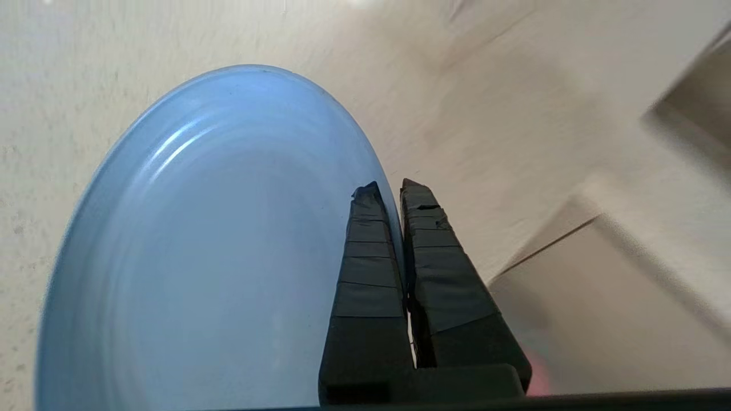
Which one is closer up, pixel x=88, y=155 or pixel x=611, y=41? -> pixel x=88, y=155
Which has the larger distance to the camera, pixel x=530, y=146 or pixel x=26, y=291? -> pixel x=530, y=146
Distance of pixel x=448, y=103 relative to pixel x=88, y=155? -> 0.303 m
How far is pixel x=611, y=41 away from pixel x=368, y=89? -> 0.327 m
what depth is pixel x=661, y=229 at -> 0.331 m
